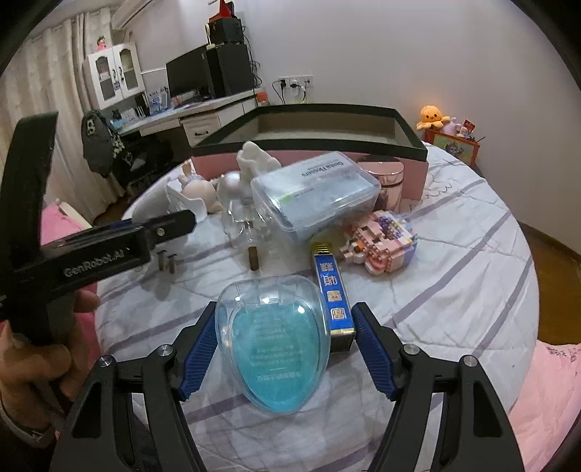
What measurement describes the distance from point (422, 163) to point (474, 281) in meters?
0.125

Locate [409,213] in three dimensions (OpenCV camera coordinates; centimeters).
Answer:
(12.3, -3.6, 19.8)

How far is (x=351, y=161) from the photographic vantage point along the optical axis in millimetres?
173

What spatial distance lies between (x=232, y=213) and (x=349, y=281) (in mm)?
120

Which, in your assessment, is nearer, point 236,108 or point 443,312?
point 443,312

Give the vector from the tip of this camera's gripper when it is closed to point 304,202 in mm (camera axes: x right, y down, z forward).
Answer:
(12, -70, 30)

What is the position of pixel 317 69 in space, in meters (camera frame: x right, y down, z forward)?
(0.206, -1.140, 1.077)

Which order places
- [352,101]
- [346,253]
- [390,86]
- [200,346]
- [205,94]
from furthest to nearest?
[205,94], [352,101], [390,86], [346,253], [200,346]

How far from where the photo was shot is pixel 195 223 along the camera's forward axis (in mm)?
153

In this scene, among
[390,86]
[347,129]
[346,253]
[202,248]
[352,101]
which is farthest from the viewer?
[352,101]

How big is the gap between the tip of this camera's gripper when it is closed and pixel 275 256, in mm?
59

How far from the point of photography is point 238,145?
0.764ft

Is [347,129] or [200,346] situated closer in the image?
[200,346]

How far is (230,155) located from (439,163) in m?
0.307

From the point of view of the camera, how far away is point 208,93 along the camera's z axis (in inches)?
52.37

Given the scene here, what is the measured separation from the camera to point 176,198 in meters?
0.150

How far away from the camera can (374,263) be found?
0.149 metres

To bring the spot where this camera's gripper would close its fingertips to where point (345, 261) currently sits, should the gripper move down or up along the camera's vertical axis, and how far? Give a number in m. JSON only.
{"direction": "up", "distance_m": 0.027}

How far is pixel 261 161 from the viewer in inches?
7.68

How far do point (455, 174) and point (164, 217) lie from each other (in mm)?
361

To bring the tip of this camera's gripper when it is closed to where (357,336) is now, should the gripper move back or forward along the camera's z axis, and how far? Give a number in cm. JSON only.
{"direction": "back", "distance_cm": 2.7}

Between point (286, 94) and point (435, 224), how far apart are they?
1512 mm

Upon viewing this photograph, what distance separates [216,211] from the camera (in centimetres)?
23.5

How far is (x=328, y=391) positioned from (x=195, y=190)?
21.8 centimetres

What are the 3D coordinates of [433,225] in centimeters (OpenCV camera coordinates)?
(14.3, -2.3, 18.2)

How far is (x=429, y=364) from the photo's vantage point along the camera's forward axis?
5.8 cm

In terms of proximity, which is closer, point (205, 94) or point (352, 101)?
point (352, 101)
